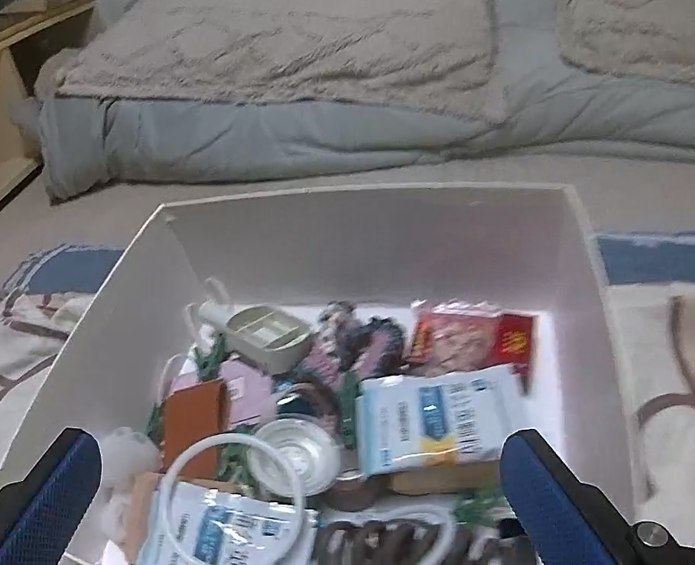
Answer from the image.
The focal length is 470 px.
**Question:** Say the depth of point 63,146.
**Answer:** Approximately 62.7 centimeters.

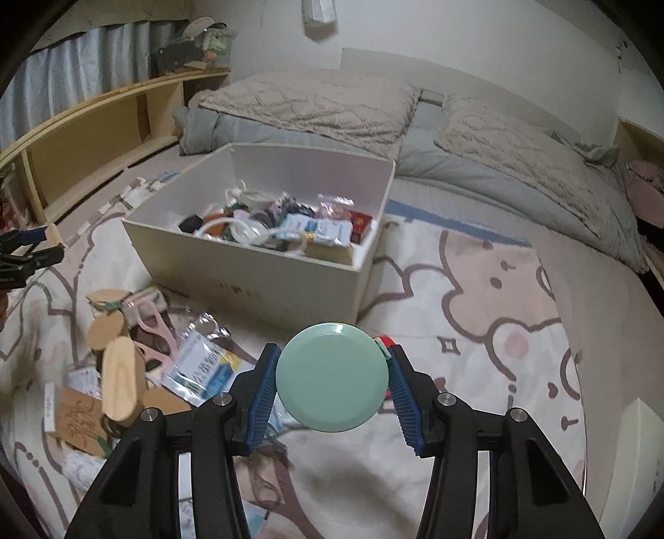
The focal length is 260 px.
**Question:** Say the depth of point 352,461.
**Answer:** Approximately 18.0 centimeters.

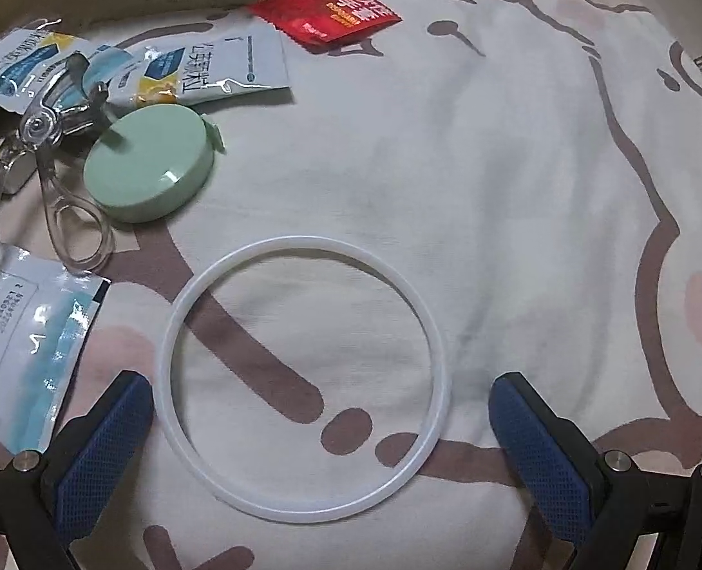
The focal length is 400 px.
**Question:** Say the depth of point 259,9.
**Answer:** Approximately 17.6 centimeters.

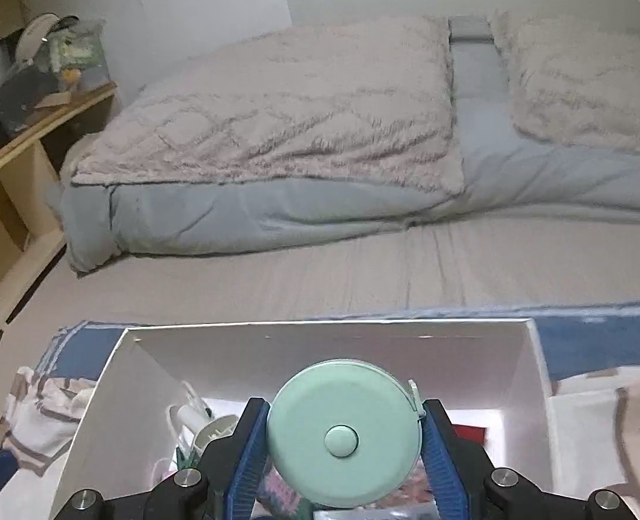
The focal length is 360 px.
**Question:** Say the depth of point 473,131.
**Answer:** Approximately 50.9 centimeters.

